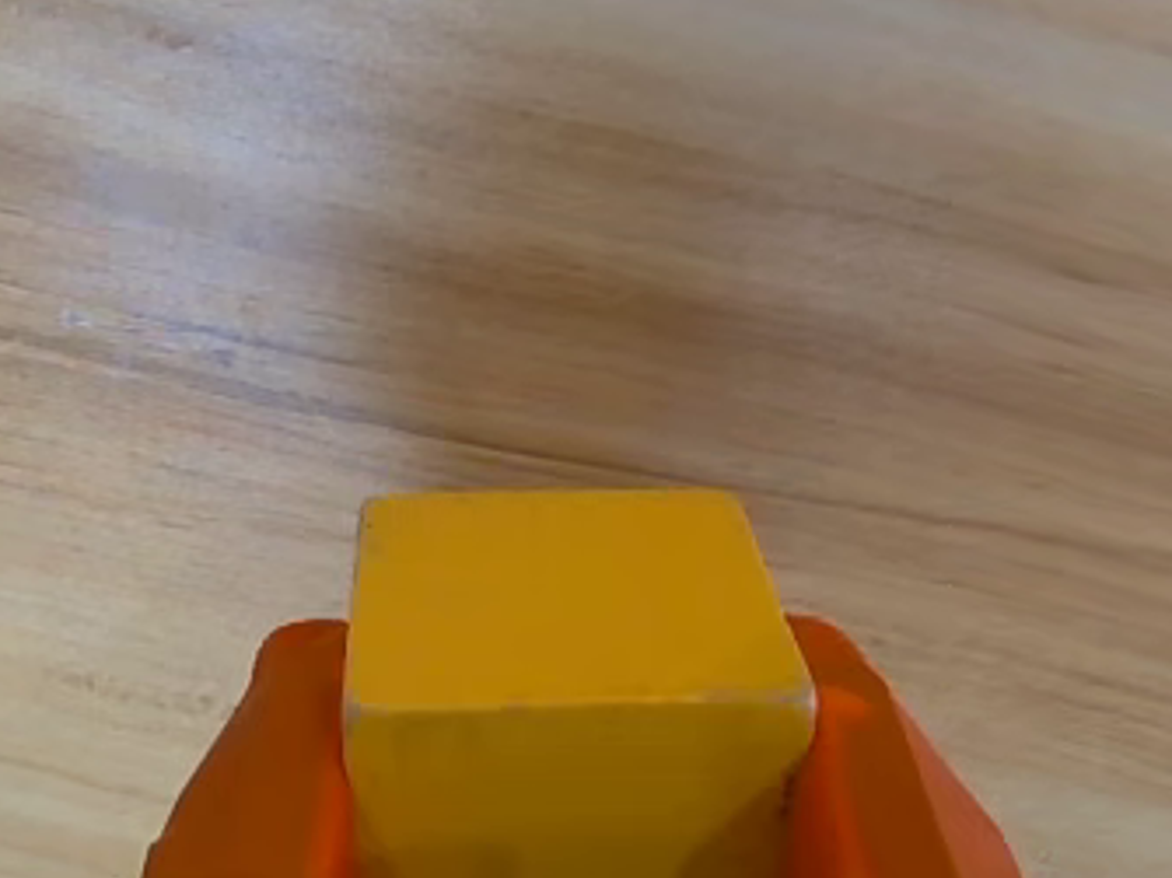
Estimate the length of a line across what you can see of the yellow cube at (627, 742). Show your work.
Real size ≈ 4.0 cm
Edge pixels: (344, 758), (812, 733)
Size in the image = √((812 − 344)² + (758 − 733)²) = 469 px
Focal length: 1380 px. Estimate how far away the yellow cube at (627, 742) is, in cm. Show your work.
Depth = focal length × real size / size in the image = 1380 × 4.0 / 469 = 11.8 cm
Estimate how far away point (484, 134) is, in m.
0.17
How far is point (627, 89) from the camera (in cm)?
16.5
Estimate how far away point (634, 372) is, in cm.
18.2
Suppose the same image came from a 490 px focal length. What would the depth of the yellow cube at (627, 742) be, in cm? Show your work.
Depth = focal length × real size / size in the image = 490 × 4.0 / 469 = 4.2 cm
